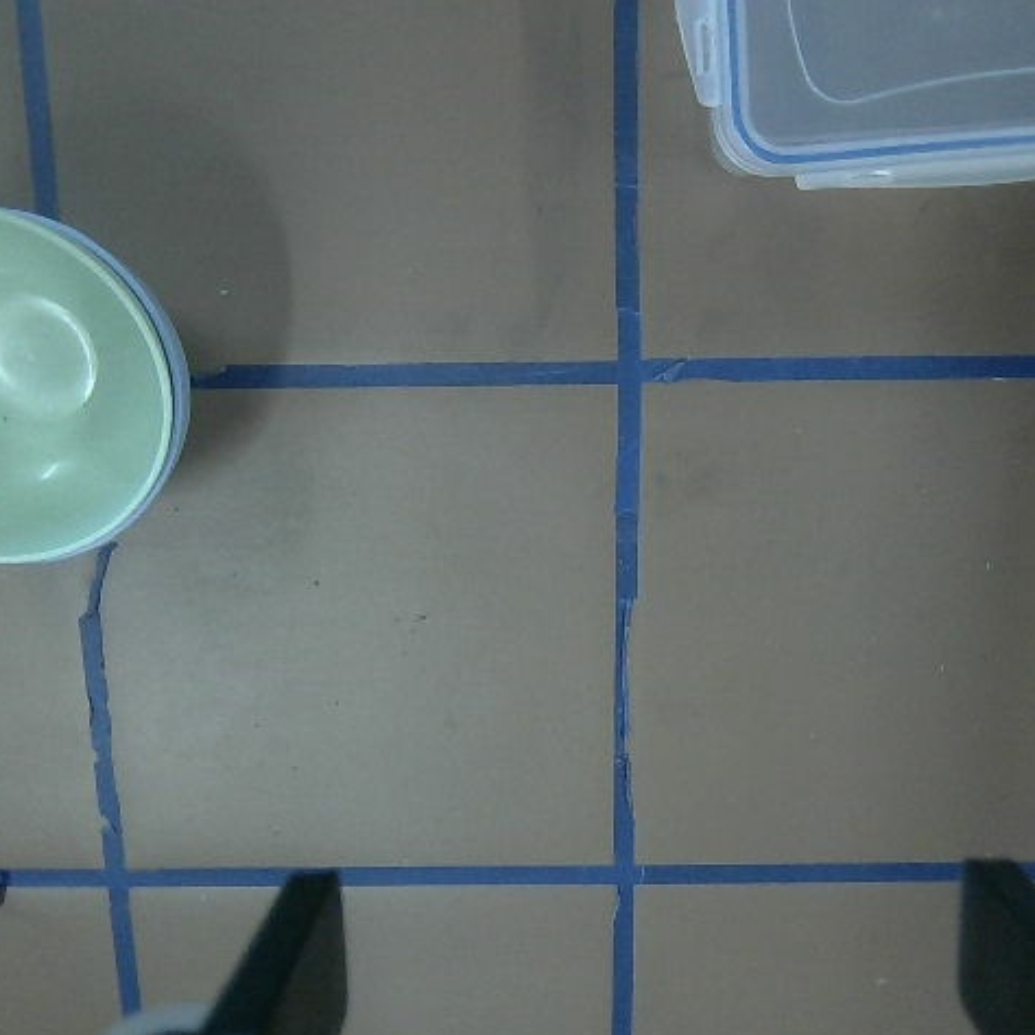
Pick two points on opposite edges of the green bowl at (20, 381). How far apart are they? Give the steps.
True span ≈ 13.3 cm
Opposite edges: (20, 215), (20, 562)
Span in pixels = 562 − 215 = 347 px
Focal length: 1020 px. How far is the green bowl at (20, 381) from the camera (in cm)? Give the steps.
Depth = focal length × true span ÷ span in pixels = 1020 × 13.3 ÷ 347 = 39.1 cm
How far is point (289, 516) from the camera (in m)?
0.457
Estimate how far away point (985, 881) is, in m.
0.137
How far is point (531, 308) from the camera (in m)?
0.437
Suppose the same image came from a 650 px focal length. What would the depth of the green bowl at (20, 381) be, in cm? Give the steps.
Depth = focal length × true span ÷ span in pixels = 650 × 13.3 ÷ 347 = 24.9 cm
